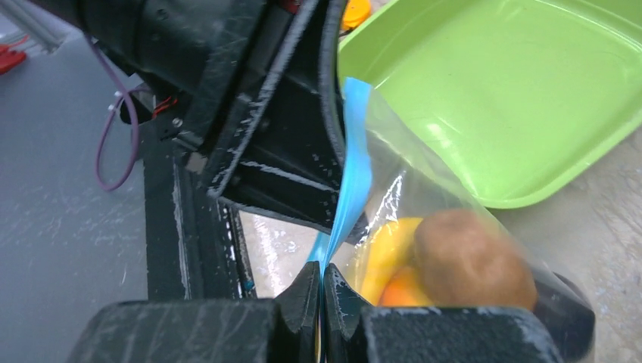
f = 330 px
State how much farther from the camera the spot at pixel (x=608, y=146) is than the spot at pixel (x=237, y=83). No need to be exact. Roughly 14 centimeters farther from the camera.
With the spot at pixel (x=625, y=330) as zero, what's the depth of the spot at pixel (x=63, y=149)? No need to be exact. It's 24 centimeters deeper.
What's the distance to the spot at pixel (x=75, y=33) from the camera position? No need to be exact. It's 67 centimeters away.
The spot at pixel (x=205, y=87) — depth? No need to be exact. It's roughly 13 centimeters from the lens.
